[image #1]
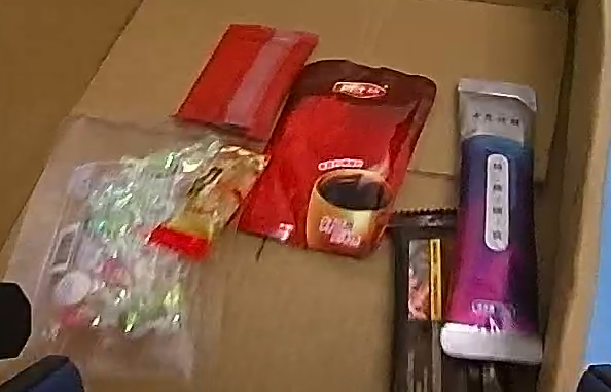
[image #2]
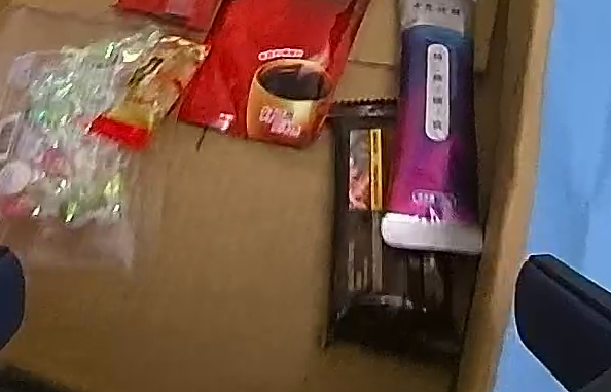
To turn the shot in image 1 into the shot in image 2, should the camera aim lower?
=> Yes
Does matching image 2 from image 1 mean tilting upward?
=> No
